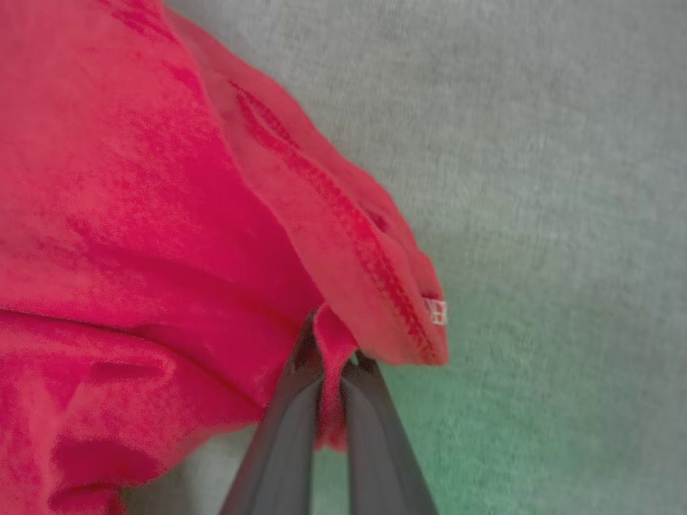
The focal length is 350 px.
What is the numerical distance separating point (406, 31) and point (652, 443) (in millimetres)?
160

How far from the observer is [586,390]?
113 mm

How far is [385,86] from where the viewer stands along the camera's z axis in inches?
4.90

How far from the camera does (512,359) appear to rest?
0.372 feet

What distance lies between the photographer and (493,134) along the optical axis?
12.3 cm

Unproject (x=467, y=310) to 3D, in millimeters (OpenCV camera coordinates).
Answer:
(40, 17, 115)

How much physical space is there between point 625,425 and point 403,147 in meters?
0.114

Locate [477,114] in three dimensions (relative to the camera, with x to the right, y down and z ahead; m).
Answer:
(0.046, -0.049, 0.124)

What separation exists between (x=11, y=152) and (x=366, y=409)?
0.466ft

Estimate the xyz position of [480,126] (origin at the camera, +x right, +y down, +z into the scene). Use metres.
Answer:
(0.047, -0.045, 0.123)

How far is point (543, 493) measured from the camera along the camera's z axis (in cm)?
10.8

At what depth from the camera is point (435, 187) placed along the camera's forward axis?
12.0 centimetres

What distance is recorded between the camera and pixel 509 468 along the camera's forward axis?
0.357 feet

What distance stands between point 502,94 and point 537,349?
0.087 metres

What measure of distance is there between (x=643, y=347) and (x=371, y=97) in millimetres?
122

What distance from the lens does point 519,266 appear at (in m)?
0.117

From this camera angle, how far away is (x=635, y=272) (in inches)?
4.65

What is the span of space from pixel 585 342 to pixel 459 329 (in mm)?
41
